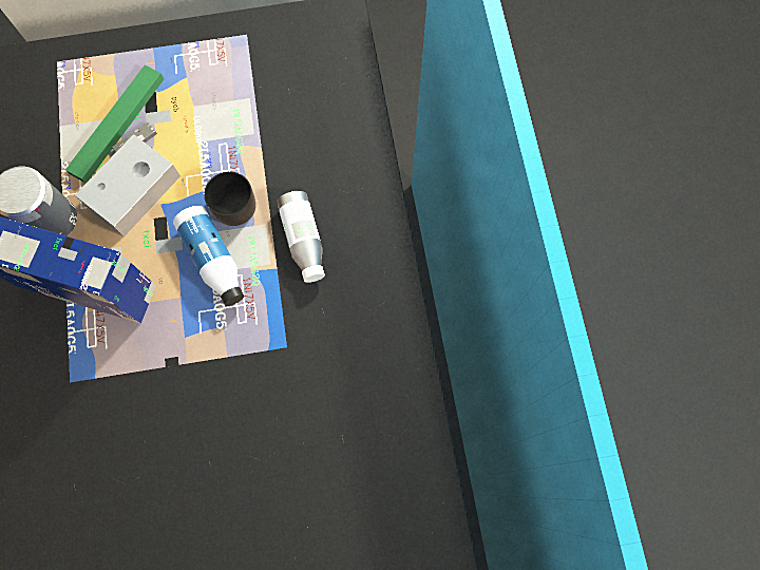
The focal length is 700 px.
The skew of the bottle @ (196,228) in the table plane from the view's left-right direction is 60 degrees.
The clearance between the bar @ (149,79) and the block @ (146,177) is 2.6 cm.
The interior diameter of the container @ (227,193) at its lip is 6.4 cm.
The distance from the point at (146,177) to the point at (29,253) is 21.1 cm.
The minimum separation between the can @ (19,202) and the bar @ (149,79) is 3.5 cm.
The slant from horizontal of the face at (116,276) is 90 degrees.
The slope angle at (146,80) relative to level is 1 degree.
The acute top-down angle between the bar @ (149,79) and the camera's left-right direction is 60 degrees.
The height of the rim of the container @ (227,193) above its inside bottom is 4.1 cm.
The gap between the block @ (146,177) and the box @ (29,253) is 5.6 cm.
